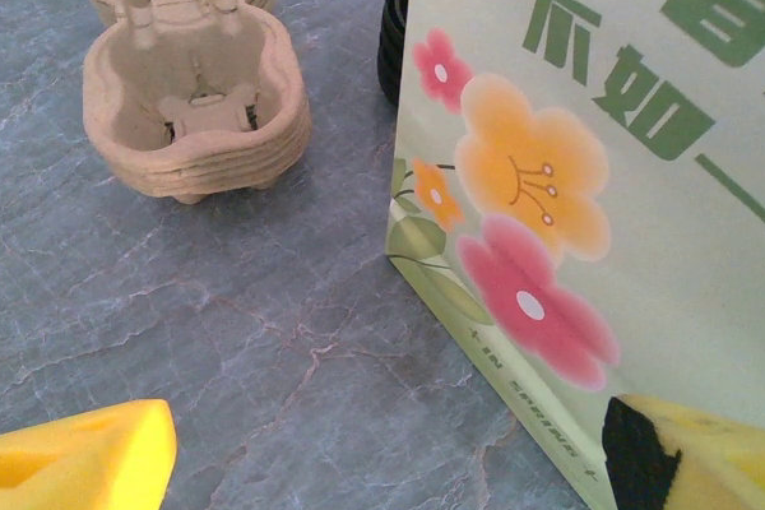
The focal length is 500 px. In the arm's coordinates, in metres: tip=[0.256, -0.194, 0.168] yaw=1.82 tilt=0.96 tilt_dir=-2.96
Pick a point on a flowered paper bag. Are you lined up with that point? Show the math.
Flowered paper bag: at (513, 240)
Where the gripper would land, going straight down: (357, 479)
Offset right in the image ≈ 0.046 m
Offset up in the image ≈ 0.063 m
Image right, in the arm's axes = (cos(yaw), sin(yaw)) = (cos(1.82), sin(1.82)) = (-0.247, 0.969)
Image up, in the arm's axes = (-sin(yaw), cos(yaw)) = (-0.969, -0.247)
Move = offset right × image right + offset up × image up = 0.046 × (-0.247, 0.969) + 0.063 × (-0.969, -0.247) = (-0.072, 0.029) m
Goal = tip + move = (0.256, -0.194) + (-0.072, 0.029) = (0.184, -0.165) m
Distance to move = √((-0.072)² + 0.029²) = 0.078 m
Lined up (within 0.02 m)? 0.078 ≥ 0.02, so no
